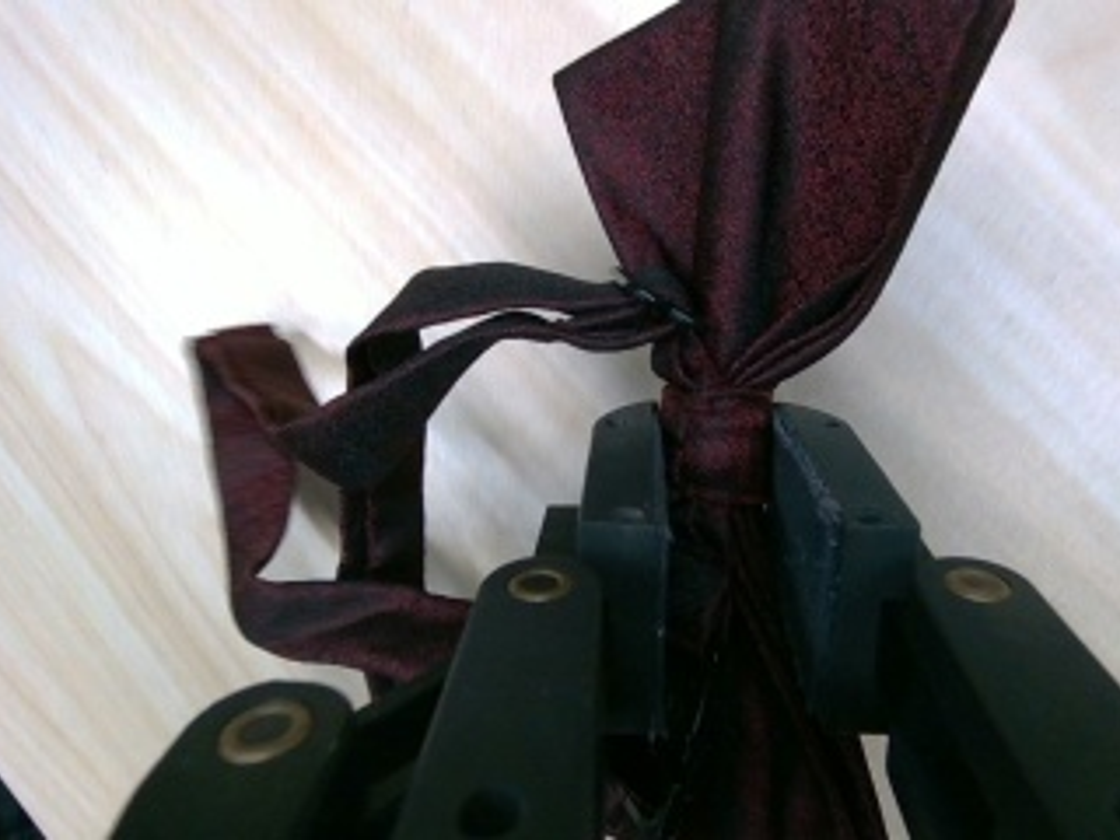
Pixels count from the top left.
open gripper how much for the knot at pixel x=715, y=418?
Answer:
About 1.3 centimetres
